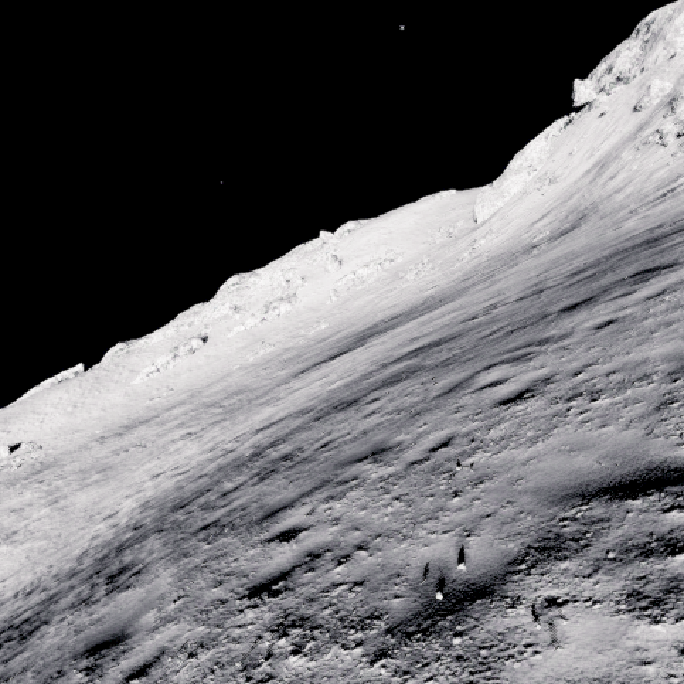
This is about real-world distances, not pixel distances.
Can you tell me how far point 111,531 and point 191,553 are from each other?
12920 mm

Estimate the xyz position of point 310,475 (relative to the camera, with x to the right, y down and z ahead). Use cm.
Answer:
(-56, 233, 791)

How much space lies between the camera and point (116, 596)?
7.09m

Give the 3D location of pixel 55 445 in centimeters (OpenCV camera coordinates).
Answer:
(-3616, 1303, 5544)

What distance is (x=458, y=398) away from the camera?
7768mm

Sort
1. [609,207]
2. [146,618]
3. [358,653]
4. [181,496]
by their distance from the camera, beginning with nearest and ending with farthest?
[358,653] < [146,618] < [181,496] < [609,207]

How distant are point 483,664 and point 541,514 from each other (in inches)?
56.2

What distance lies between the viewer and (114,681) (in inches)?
167

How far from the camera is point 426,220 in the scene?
71.3m

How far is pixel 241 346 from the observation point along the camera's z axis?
64.4m

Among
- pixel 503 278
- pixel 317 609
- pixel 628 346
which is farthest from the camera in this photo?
pixel 503 278

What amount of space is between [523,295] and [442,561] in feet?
47.0

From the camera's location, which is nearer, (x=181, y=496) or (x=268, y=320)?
(x=181, y=496)

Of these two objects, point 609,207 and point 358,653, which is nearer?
point 358,653

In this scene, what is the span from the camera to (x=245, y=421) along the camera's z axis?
23496 millimetres

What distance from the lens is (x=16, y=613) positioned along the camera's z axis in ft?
42.4

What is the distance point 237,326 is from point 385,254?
25140mm

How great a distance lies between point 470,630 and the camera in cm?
284

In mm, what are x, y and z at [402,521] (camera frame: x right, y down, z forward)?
(606, 1826, 4633)

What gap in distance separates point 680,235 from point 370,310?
127 ft

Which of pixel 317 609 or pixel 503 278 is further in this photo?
pixel 503 278

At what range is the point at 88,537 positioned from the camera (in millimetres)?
20659

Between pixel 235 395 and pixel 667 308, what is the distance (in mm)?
35021
